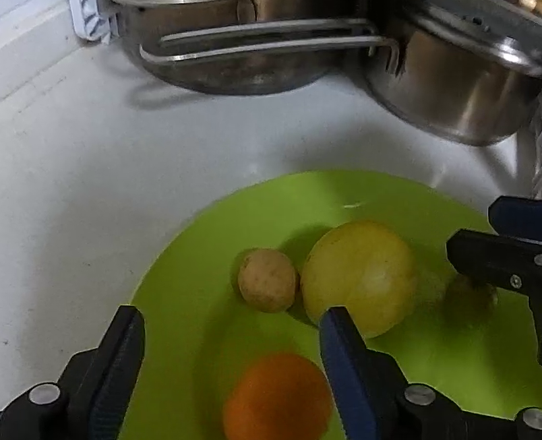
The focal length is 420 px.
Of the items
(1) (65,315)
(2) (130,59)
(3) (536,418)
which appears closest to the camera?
(3) (536,418)

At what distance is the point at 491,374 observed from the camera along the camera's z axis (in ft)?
0.562

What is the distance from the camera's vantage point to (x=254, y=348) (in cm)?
17.3

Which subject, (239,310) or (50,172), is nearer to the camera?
(239,310)

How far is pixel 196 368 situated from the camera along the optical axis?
15.9cm

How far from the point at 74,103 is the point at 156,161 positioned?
0.095 m

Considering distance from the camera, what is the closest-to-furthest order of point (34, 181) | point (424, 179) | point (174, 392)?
point (174, 392) < point (34, 181) < point (424, 179)

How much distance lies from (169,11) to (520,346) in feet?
0.894

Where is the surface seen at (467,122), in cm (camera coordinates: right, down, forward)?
(14.1, -6.8, 26.7)

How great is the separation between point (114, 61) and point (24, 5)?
9.4 cm

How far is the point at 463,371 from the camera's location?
17.2 centimetres

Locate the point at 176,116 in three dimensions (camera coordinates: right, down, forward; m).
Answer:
(-0.063, -0.070, 0.271)

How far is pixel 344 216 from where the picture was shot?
0.214 meters

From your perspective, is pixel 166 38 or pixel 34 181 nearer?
pixel 166 38

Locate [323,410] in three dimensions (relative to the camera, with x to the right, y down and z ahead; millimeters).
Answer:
(20, 68, 137)

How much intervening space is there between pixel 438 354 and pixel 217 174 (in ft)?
0.516

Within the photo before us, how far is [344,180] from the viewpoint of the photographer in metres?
0.220

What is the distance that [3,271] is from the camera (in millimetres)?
185

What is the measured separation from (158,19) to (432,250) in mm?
212

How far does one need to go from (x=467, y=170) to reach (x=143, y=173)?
216 millimetres

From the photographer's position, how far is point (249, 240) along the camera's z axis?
0.645 ft

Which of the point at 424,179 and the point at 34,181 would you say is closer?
the point at 34,181

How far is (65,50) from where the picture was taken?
30.8 centimetres
